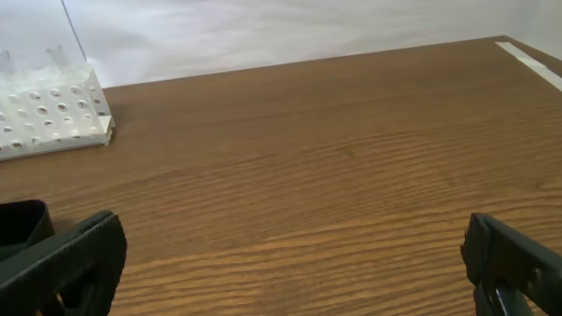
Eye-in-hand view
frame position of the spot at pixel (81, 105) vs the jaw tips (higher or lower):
Higher
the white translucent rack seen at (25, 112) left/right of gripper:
Left
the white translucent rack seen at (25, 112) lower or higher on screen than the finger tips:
Higher
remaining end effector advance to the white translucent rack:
0.26 meters
